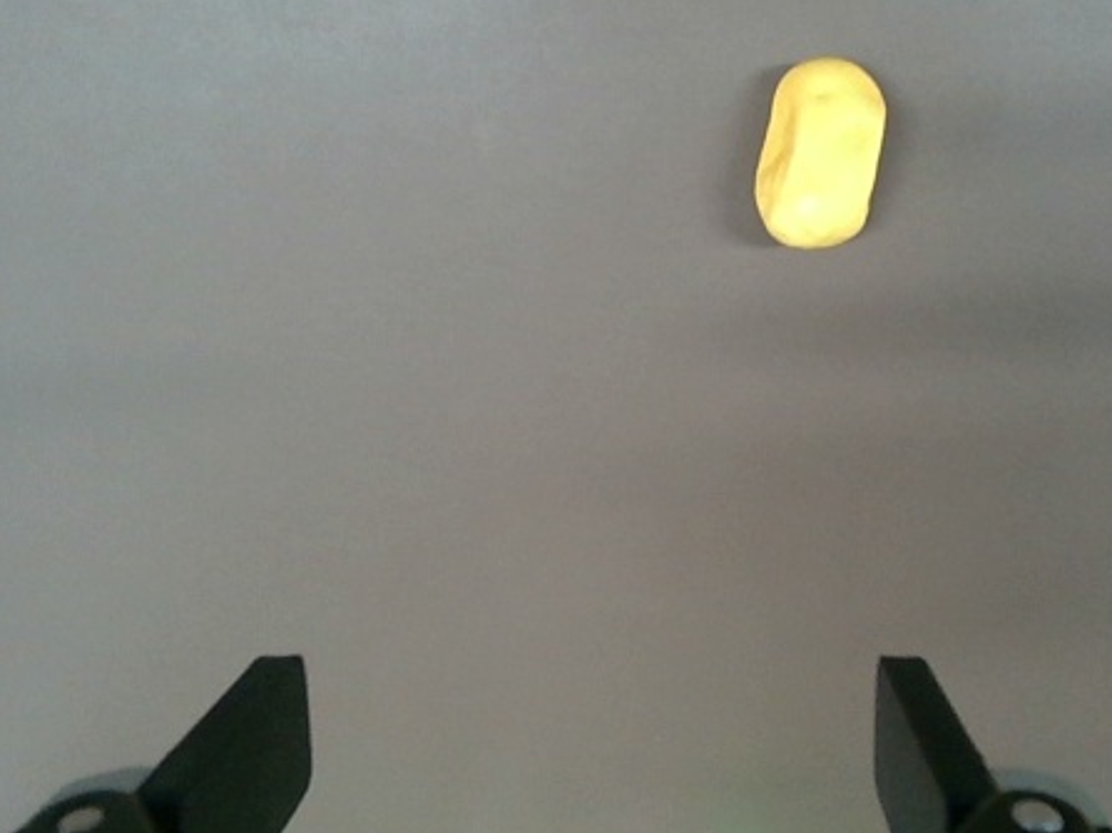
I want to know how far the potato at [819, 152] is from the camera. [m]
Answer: 0.456 meters
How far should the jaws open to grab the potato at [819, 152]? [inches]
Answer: 2.2 inches
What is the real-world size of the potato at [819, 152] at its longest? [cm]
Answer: 9.1 centimeters
